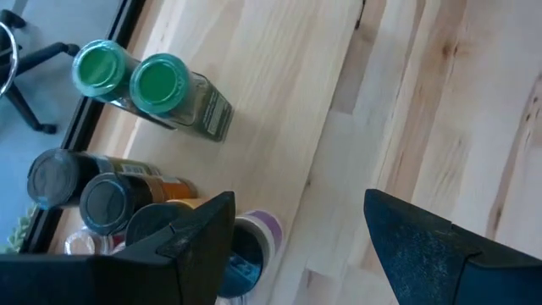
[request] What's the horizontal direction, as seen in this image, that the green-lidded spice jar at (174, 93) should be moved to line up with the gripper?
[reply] right
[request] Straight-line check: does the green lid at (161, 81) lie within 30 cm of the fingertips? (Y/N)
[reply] Y
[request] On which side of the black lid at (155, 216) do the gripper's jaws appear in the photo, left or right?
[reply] right
